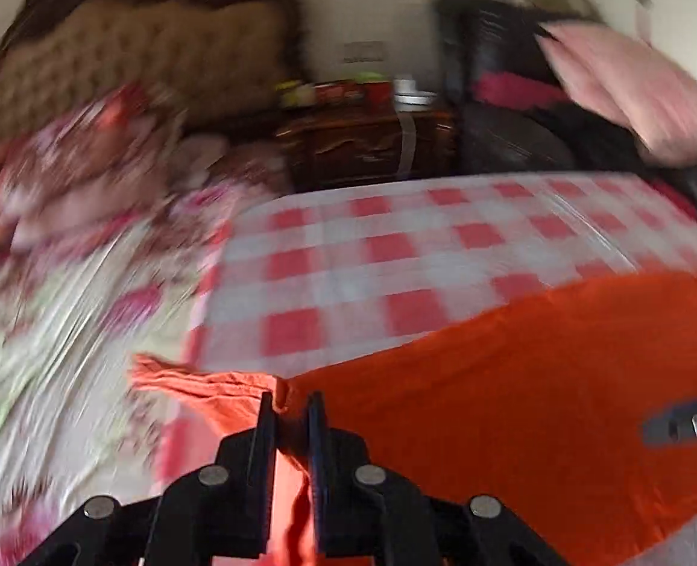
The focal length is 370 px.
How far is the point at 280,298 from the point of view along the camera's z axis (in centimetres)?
37.3

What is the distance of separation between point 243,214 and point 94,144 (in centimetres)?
66.6

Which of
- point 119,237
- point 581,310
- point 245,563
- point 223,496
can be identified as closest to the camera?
point 223,496

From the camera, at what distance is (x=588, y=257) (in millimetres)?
380

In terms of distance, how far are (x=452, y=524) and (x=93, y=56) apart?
1.78 meters

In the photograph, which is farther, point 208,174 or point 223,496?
point 208,174

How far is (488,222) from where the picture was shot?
0.45 meters

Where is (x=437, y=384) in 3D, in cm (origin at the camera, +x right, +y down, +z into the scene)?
(6.8, 7.4, 26.5)

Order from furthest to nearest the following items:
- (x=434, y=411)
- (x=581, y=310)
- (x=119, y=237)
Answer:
(x=119, y=237), (x=581, y=310), (x=434, y=411)

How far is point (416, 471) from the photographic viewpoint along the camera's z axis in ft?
0.71

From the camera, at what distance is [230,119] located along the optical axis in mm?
1332

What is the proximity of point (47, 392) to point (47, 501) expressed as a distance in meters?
0.21

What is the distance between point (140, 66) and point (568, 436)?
1.67 meters

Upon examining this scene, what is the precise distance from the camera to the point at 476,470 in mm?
211

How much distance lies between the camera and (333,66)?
1325mm

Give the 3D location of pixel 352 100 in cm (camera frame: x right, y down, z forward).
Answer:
(3.1, -64.3, 120.5)

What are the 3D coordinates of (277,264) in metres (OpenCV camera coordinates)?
(-0.082, -0.021, 0.421)

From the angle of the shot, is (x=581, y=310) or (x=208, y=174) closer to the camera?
(x=581, y=310)

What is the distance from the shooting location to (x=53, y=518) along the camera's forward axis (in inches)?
10.87

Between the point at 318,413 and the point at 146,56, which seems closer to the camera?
the point at 318,413

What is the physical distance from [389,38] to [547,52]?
2.097 ft

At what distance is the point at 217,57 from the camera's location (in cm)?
118.3

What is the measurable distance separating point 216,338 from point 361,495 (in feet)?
0.96
